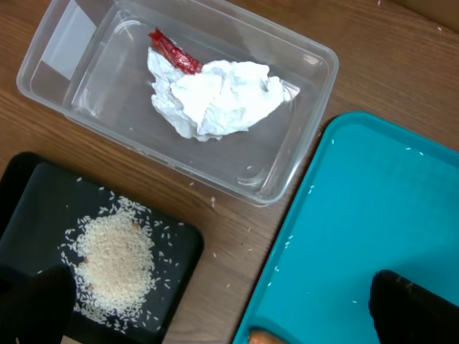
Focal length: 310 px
L/R of the teal tray seen at column 404, row 208 w.r.t. gripper:
Right
L/R of the black tray seen at column 41, row 201 w.r.t. gripper:
Left
end effector to the black tray seen at column 41, row 201 axial:
29 cm
fingertip approach distance the teal tray seen at column 404, row 208:
29 cm
